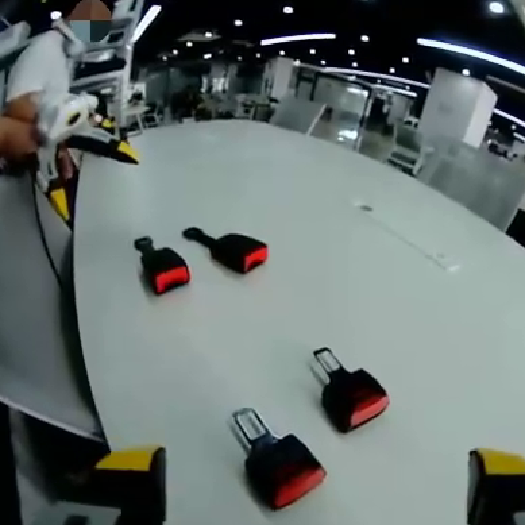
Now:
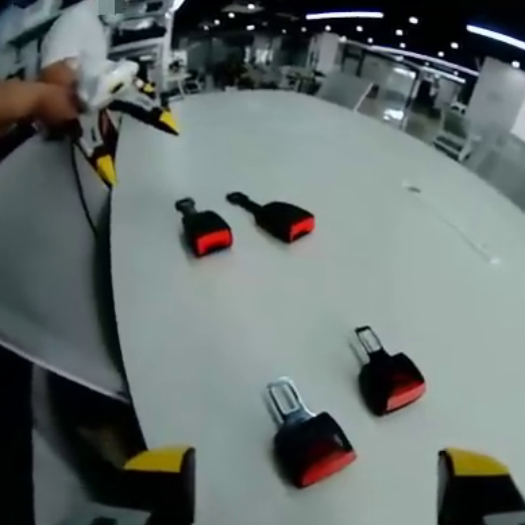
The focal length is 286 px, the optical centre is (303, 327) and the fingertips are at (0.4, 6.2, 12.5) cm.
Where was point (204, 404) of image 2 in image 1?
[174, 436]
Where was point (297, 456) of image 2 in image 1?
[268, 479]
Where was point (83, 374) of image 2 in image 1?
[57, 416]
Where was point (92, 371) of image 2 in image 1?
[66, 413]
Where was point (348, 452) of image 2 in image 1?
[318, 470]
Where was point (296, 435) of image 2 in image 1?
[265, 458]
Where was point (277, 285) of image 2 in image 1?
[235, 316]
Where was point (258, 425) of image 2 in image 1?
[228, 452]
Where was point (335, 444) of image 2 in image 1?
[303, 464]
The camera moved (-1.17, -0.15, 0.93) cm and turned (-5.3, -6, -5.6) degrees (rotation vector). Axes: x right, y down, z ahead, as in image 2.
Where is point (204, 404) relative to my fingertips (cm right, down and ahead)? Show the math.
In image 1: (174, 436)
Lens distortion: too large to triangulate
Depth ~ 21.8 cm
Right of the camera ~ -8.1 cm
Down from the camera ~ 6.3 cm
Offset = (right, down, depth) - fingertips = (-8.1, 6.3, 21.8) - (0.4, 6.2, 12.5) = (-8.5, 0.1, 9.3) cm
Between the fingers? no
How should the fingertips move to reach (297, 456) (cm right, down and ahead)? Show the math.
In image 1: (268, 479)
Lens distortion: too large to triangulate
Depth ~ 18.5 cm
Right of the camera ~ -0.4 cm
Down from the camera ~ 9.0 cm
Offset = (right, down, depth) - fingertips = (-0.4, 9.0, 18.5) - (0.4, 6.2, 12.5) = (-0.8, 2.8, 6.0) cm
Between the fingers? no
